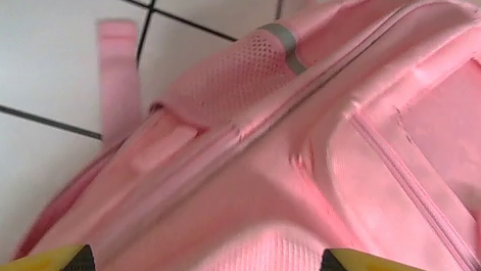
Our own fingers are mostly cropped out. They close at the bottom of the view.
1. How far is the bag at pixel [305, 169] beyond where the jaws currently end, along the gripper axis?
7.5 centimeters
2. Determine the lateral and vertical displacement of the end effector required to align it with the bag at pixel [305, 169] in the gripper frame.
4.2 centimeters to the right, 2.2 centimeters down
